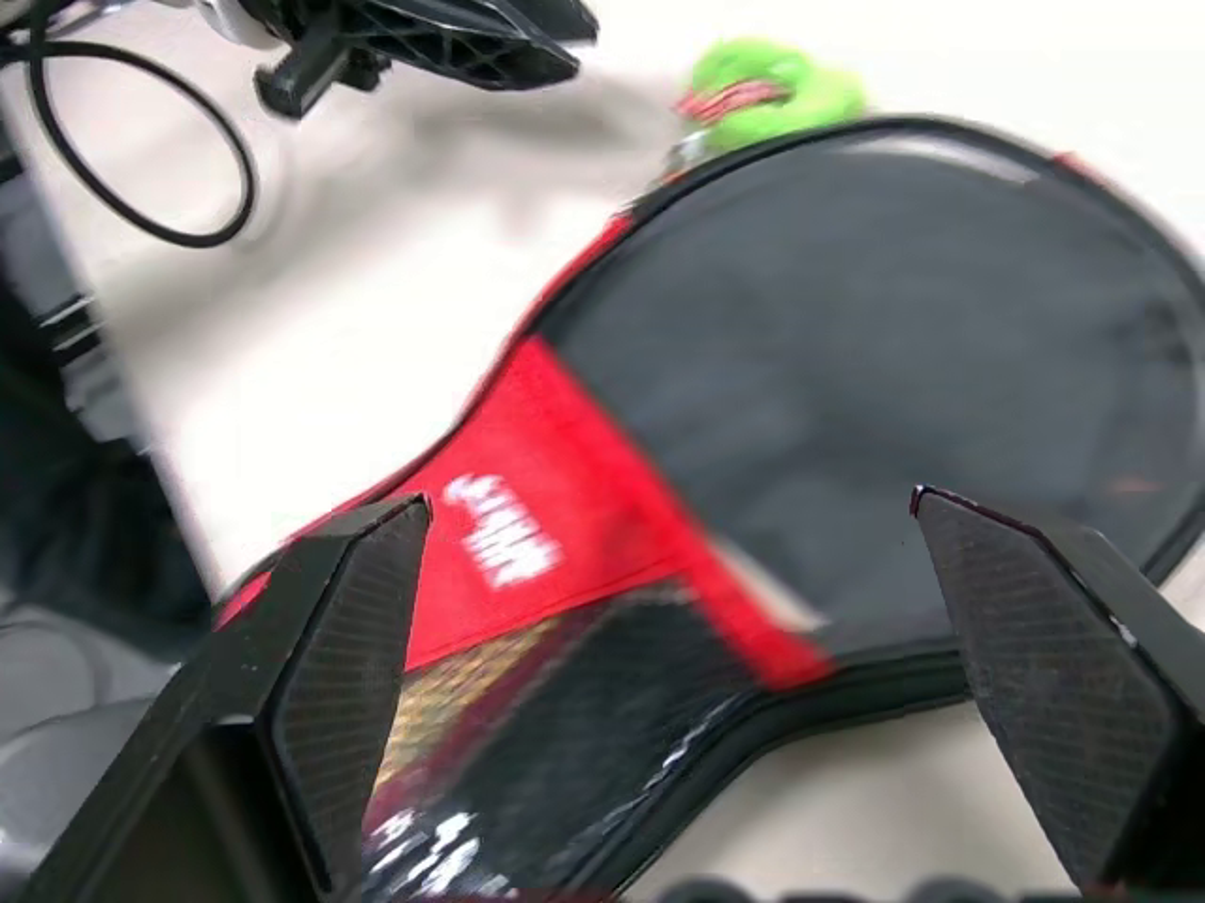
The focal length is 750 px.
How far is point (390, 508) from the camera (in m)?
0.091
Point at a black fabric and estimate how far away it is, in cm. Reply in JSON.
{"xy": [763, 377], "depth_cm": 20.6}
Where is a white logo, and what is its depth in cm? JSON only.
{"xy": [509, 544], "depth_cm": 19.4}
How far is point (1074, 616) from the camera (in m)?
0.071
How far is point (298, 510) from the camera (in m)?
0.237
